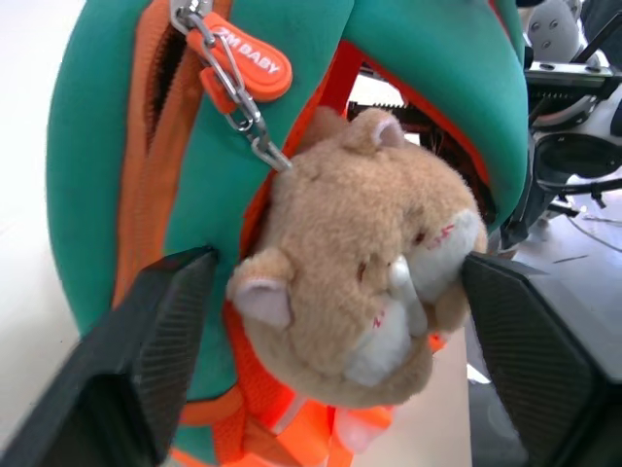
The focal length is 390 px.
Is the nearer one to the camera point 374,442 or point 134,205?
point 134,205

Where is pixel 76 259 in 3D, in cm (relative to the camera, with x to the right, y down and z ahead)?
(-7.0, 0.7, 11.3)

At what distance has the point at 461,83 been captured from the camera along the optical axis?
0.100 meters

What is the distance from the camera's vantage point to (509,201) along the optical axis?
0.126 metres

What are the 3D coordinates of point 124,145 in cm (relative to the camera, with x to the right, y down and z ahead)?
(-4.9, -2.4, 10.0)

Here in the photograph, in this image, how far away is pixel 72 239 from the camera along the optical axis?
0.364 feet

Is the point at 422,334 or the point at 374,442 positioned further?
the point at 374,442

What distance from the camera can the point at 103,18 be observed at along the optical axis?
0.091m

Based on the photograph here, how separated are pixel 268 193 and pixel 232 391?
0.210 ft

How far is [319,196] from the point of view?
0.091 metres

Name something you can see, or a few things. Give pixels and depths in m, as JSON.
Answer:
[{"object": "beige plush charm", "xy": [360, 283], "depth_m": 0.090}]

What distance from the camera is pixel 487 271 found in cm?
8.8

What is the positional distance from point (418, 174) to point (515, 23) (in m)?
0.075

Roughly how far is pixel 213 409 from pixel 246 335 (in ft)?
0.110

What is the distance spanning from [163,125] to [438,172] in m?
0.068

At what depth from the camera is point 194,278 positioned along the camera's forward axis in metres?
0.082

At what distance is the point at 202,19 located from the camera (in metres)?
0.081

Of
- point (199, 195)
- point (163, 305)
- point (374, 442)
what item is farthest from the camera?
point (374, 442)
